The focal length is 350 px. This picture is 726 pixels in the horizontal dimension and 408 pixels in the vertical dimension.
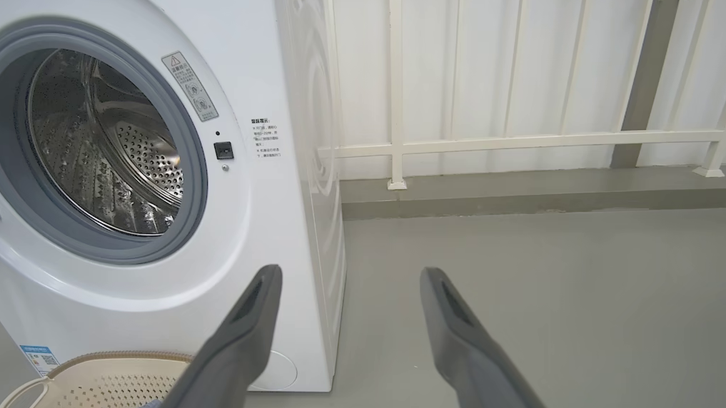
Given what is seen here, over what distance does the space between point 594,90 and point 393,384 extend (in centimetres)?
117.3

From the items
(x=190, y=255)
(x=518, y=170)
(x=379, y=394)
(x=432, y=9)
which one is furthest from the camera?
(x=518, y=170)

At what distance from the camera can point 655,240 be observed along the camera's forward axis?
1015 millimetres

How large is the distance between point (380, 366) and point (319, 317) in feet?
0.728

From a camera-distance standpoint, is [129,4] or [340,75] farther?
[340,75]

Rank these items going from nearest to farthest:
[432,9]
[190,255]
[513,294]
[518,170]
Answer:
[190,255] < [513,294] < [432,9] < [518,170]

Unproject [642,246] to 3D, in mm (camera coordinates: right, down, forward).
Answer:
(755, 116, 993)

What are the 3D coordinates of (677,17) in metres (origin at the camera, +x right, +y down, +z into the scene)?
(0.982, -0.584, 1.143)

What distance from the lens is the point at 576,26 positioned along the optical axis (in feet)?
3.750

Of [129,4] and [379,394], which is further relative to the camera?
[379,394]

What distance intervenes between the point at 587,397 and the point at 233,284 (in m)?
0.601

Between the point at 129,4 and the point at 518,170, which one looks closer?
the point at 129,4

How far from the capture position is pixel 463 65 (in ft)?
3.942

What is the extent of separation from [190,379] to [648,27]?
5.054 ft

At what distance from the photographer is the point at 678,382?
23.69 inches

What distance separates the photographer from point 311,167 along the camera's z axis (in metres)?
0.496

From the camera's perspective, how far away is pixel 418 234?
44.87 inches

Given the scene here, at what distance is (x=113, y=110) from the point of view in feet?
2.211

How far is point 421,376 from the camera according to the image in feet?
2.113

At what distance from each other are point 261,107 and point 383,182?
981 mm

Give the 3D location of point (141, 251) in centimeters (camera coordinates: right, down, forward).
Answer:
(-32.7, 7.0, 49.8)

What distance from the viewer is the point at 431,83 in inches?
48.25

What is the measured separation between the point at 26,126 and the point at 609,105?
1.555m
